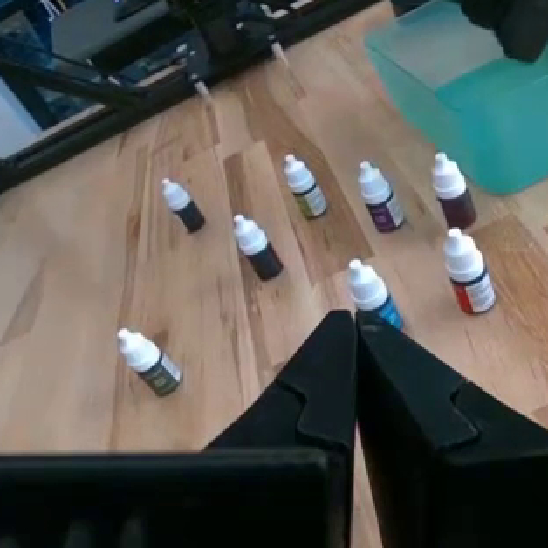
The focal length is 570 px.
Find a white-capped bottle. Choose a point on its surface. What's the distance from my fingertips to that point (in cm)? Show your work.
Where the fingertips would meet: at (359, 332), depth ≈ 10.9 cm
White-capped bottle: at (301, 178), depth ≈ 39.5 cm
Ahead = object depth − fingertip depth = 39.5 − 10.9 = 28.6 cm
Right of the fingertips ≈ -1.3 cm
Down from the fingertips ≈ -5.8 cm
Straight-line distance = √(ahead² + right² + down²) = √(28.6² + (-1.3)² + (-5.8)²) = 29.2 cm
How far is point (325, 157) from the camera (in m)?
0.47
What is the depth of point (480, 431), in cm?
6.1
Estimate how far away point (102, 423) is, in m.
0.34
